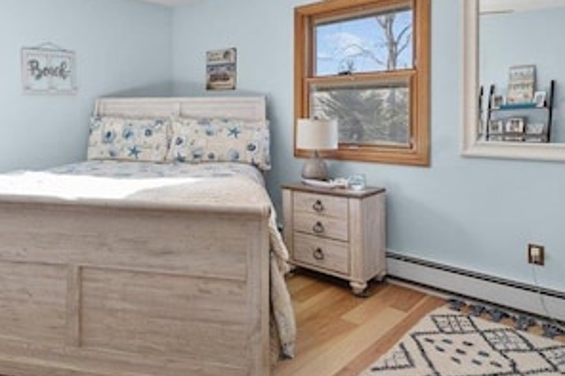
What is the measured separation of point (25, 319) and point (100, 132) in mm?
2327

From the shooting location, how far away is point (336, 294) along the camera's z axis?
3.32m

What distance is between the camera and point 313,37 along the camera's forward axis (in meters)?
3.86

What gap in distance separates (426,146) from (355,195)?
1.99 feet

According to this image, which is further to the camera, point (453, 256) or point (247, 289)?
point (453, 256)

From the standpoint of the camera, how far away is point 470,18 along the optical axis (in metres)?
3.06

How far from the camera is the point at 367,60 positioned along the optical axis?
11.9ft

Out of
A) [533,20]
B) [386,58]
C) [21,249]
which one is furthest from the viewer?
[386,58]

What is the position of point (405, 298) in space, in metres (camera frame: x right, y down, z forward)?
(0.73, 0.68, 3.37)

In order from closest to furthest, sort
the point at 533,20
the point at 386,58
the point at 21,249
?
the point at 21,249
the point at 533,20
the point at 386,58

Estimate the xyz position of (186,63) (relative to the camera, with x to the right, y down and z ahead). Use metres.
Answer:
(-1.04, -1.32, 4.58)

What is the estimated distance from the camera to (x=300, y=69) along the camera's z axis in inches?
152

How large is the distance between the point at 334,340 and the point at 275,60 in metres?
2.34

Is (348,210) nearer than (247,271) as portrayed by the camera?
No

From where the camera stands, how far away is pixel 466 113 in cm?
319

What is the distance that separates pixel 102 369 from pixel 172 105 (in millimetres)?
2668

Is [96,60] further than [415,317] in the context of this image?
Yes

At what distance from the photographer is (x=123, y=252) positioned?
1816 millimetres

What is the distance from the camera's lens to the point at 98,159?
382 centimetres

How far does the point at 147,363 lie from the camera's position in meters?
1.89

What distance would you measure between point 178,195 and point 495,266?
204 centimetres

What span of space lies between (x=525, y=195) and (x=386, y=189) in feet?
2.71

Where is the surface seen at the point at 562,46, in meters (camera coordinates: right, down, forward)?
(1.50, -0.82, 2.88)
